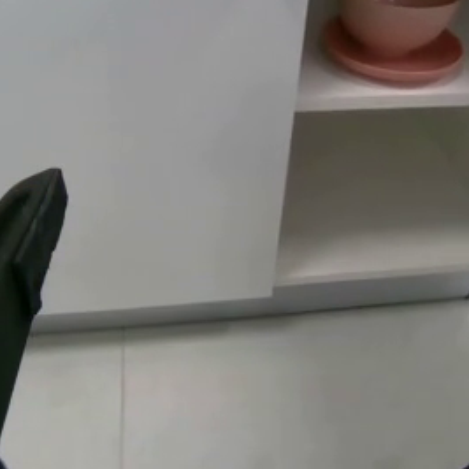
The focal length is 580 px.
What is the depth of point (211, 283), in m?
0.743
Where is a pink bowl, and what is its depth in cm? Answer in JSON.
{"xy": [390, 9], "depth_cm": 62.0}
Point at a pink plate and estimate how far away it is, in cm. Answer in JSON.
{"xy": [429, 64], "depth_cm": 65.8}
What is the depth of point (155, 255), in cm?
69.4
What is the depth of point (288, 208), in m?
0.890
